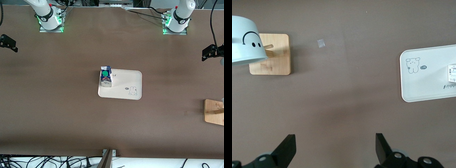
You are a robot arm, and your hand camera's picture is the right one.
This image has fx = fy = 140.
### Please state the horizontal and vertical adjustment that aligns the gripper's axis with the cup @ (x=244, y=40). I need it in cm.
19.5 cm left and 14.3 cm up in the end effector's frame.

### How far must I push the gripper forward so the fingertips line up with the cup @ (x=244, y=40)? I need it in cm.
That'd be 12.1 cm.

